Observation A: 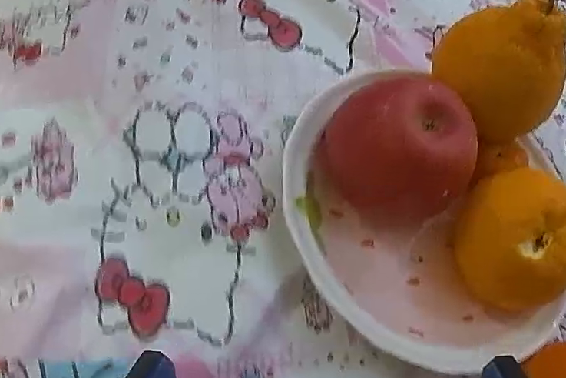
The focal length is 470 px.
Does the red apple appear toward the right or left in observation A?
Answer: right
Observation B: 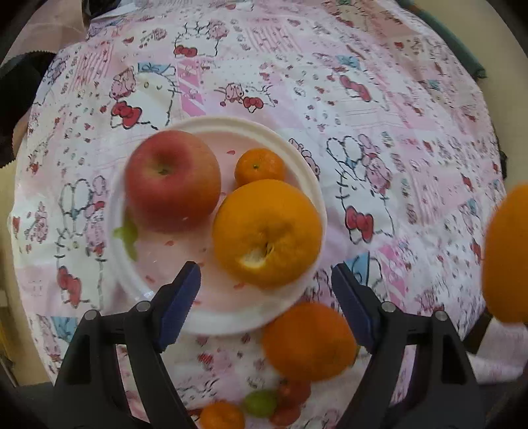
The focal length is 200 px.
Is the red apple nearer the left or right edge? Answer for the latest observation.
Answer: left
